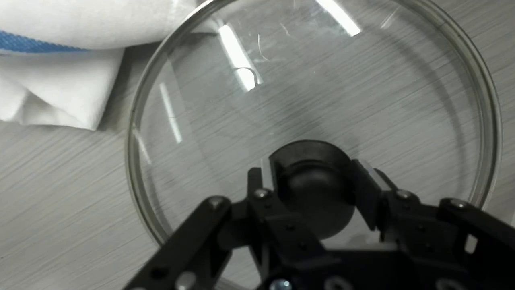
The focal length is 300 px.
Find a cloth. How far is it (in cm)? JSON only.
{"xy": [65, 36], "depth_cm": 15.9}
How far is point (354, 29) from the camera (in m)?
0.192
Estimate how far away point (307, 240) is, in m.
0.092
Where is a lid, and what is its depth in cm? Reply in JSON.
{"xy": [356, 73], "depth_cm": 19.9}
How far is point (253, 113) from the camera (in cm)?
21.2
